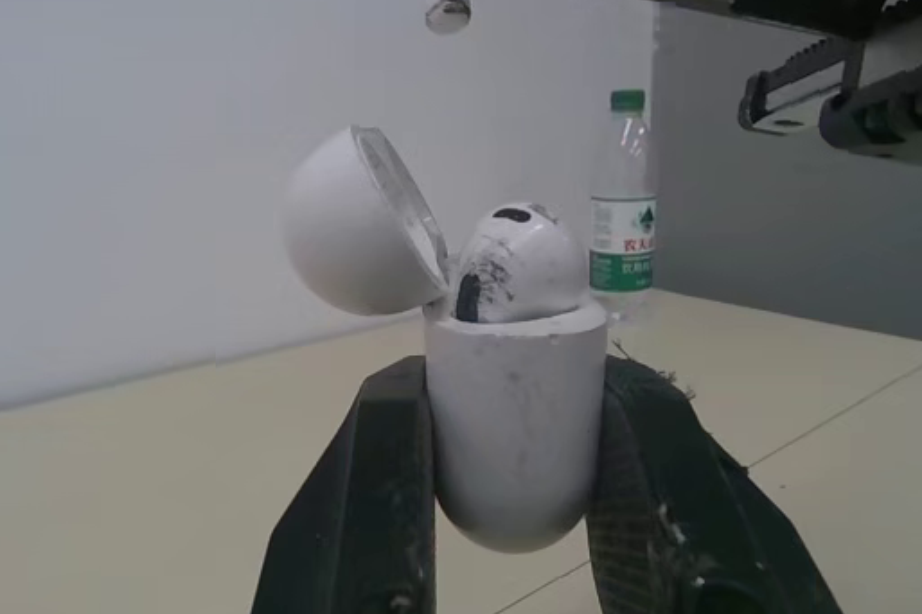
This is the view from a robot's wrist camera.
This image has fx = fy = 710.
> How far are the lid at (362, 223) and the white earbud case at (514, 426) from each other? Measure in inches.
Close to 1 in.
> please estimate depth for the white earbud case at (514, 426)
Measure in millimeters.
It's 75 mm away.
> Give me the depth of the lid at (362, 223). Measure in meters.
It's roughly 0.07 m from the lens.
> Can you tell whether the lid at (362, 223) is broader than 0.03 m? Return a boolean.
false
